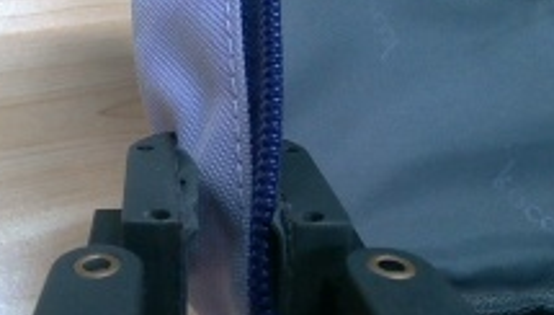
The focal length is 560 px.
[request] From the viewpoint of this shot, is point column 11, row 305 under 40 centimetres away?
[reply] yep
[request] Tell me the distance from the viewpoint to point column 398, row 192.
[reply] Approximately 18.2 centimetres.
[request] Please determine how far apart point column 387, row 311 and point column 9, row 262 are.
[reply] Around 14.3 centimetres.
